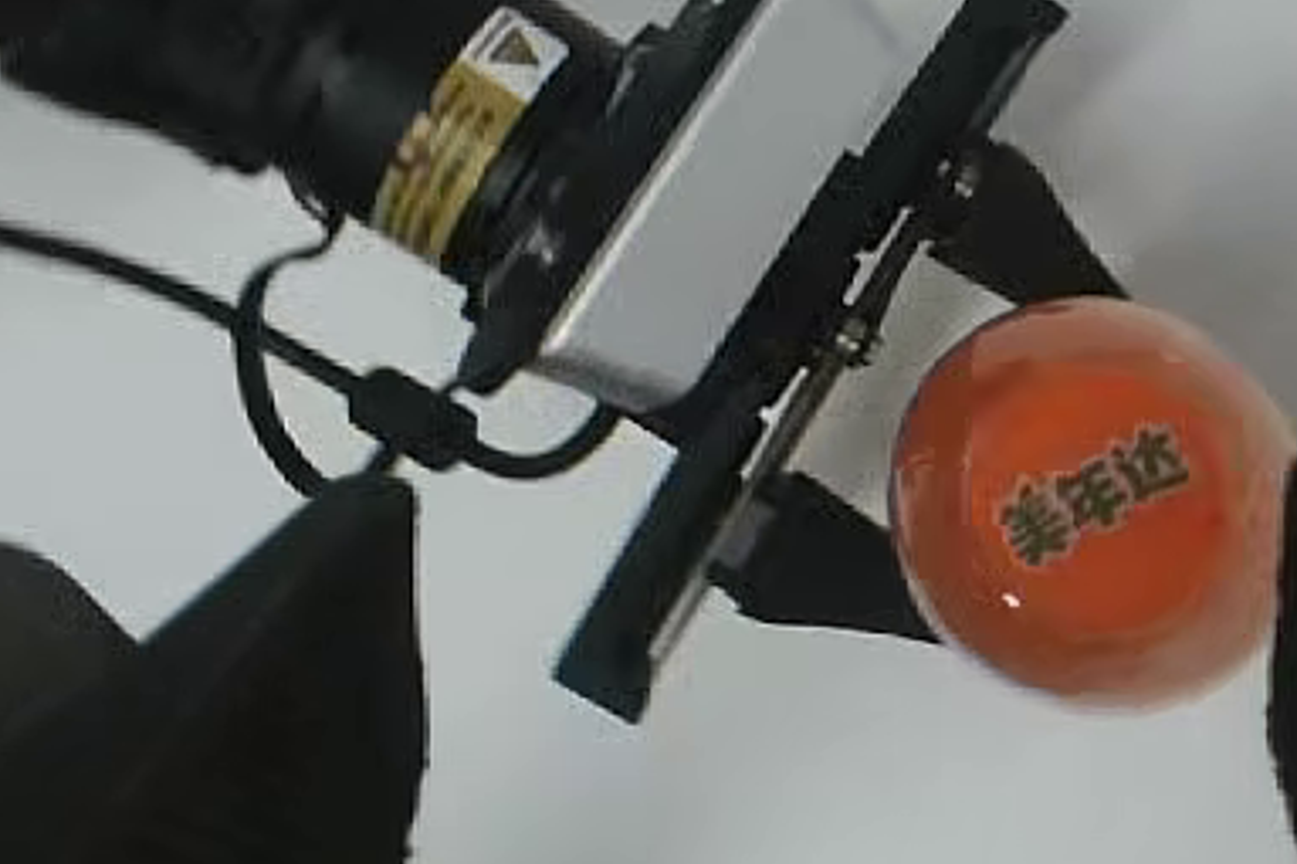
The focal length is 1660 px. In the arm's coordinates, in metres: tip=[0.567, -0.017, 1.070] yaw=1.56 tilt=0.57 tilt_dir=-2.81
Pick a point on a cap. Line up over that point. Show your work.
Cap: pixel (1092, 499)
Where the gripper would land: (969, 535)
Offset right in the image ~ 0.014 m
Offset up in the image ~ 0.004 m
Image right, in the arm's axes = (cos(yaw), sin(yaw)) = (cos(1.56), sin(1.56)) = (0.011, 1.000)
Image up, in the arm's axes = (-sin(yaw), cos(yaw)) = (-1.000, 0.011)
Move = offset right * image right + offset up * image up = 0.014 * (0.011, 1.000) + 0.004 * (-1.000, 0.011) = (-0.004, 0.014) m
New position = tip + move = (0.567, -0.017) + (-0.004, 0.014) = (0.563, -0.003) m
Length of the move = sqrt((-0.004)**2 + 0.014**2) = 0.015 m
Lined up before moving (within 0.02 m)? 0.015 < 0.02, so yes
